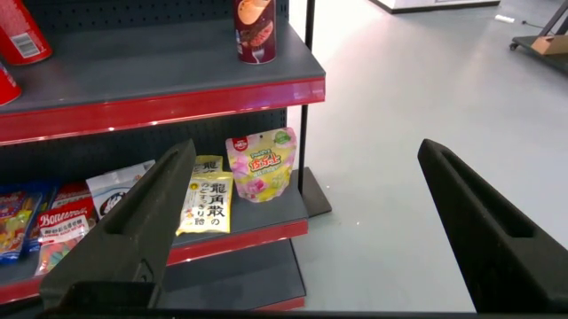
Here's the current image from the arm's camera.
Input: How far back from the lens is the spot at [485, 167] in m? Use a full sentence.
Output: From the viewpoint of this photo, the spot at [485, 167] is 1.77 metres away.
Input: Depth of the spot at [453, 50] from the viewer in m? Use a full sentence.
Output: In camera coordinates, the spot at [453, 50] has a depth of 2.83 metres.
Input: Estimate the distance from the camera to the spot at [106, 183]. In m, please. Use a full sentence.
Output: Measured from the camera, the spot at [106, 183] is 0.78 metres away.
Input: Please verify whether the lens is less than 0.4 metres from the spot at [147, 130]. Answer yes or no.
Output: No.
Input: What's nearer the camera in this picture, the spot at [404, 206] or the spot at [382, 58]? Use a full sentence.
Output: Between the spot at [404, 206] and the spot at [382, 58], the lens is nearest to the spot at [404, 206].
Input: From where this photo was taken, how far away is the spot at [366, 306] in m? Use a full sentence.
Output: The depth of the spot at [366, 306] is 1.17 metres.
